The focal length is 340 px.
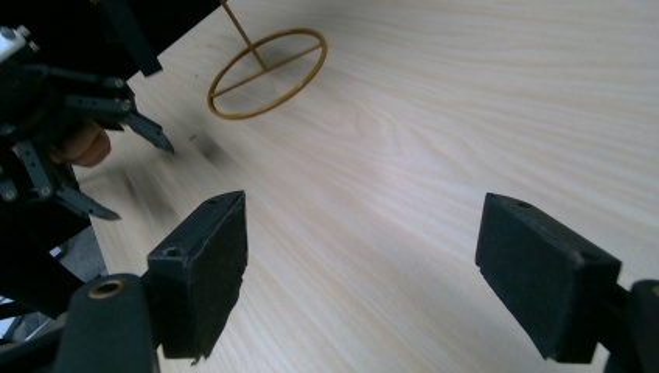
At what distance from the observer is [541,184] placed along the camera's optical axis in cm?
19.8

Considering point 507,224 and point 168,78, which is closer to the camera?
point 507,224

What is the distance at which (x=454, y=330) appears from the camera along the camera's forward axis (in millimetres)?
173

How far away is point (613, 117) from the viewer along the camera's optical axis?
0.205 m

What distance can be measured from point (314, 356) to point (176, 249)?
154 millimetres

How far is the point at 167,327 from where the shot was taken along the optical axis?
0.067 m

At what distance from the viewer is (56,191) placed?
0.249 metres

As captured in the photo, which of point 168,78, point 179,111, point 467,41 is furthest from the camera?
point 168,78

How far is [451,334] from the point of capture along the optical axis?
6.78 inches

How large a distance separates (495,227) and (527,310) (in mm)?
22

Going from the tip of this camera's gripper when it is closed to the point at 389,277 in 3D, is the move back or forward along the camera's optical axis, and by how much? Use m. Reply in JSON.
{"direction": "forward", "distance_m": 0.090}

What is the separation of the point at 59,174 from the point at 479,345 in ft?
1.012

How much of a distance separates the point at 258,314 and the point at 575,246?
0.197m

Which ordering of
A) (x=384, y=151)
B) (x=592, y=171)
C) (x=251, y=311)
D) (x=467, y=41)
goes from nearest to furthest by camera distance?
(x=592, y=171), (x=251, y=311), (x=384, y=151), (x=467, y=41)

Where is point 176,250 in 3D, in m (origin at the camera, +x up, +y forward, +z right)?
(-0.013, 0.067, -0.030)

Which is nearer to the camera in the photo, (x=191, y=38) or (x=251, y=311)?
(x=251, y=311)

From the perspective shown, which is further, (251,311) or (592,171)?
(251,311)

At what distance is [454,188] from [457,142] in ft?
0.130

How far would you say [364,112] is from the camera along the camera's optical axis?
0.296 m

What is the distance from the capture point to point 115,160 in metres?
0.430

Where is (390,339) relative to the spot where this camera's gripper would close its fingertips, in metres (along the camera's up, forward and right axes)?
(-0.076, 0.070, 0.025)

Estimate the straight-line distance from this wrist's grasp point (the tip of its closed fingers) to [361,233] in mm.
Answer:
118

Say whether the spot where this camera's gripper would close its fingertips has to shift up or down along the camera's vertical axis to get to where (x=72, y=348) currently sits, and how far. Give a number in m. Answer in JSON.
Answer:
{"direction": "down", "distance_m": 0.017}

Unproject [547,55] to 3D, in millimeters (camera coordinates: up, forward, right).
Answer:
(99, 252, 165)

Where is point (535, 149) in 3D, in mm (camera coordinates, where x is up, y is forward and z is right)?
(23, 212, 130)

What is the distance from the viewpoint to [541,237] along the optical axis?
73 mm

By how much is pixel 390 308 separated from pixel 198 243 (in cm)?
14.9
